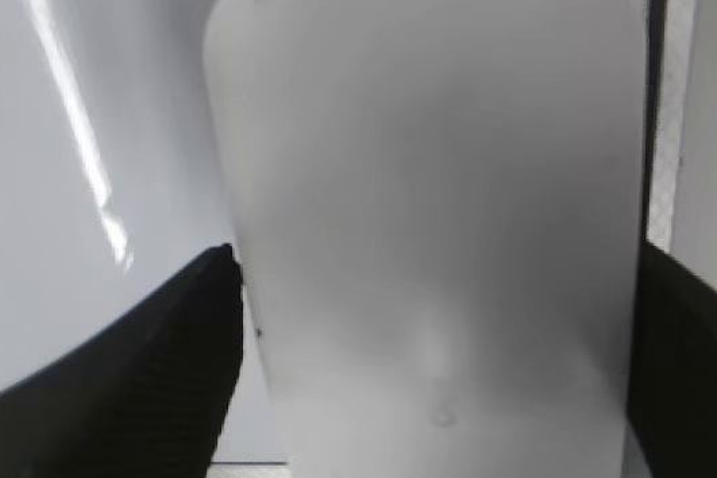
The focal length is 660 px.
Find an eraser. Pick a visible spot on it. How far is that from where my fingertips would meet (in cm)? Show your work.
Where the fingertips would meet: pixel (423, 285), depth: about 12.1 cm
Eraser: pixel (427, 197), depth: about 9.6 cm
Ahead = object depth - fingertip depth = 9.6 - 12.1 = -2.5 cm
Right of the fingertips: about 0.1 cm
Down from the fingertips: about -1.8 cm
Straight-line distance = sqrt(ahead^2 + right^2 + down^2) = sqrt((-2.5)^2 + 0.1^2 + (-1.8)^2) = 3.1 cm
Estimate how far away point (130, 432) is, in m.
0.08
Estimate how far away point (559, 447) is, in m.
0.11
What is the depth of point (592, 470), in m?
0.12
